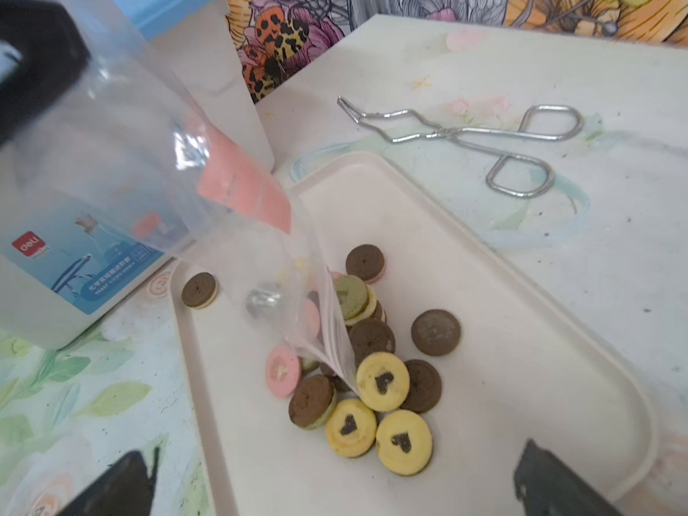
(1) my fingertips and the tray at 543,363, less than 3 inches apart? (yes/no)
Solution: No
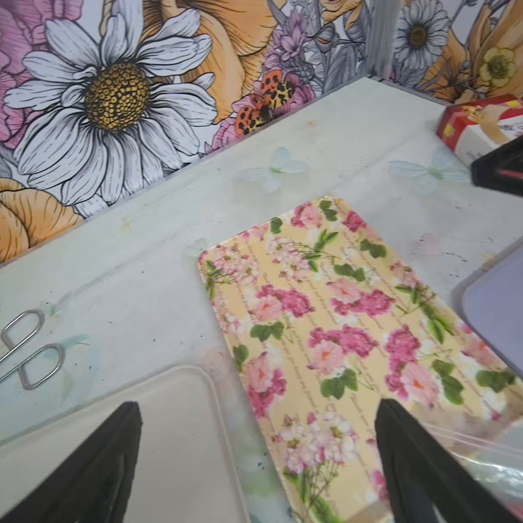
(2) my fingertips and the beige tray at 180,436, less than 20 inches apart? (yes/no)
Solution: Yes
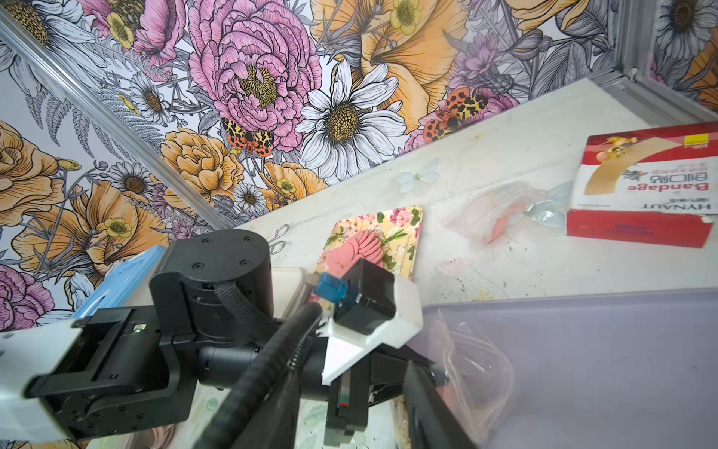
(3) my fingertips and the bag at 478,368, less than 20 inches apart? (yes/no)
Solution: Yes
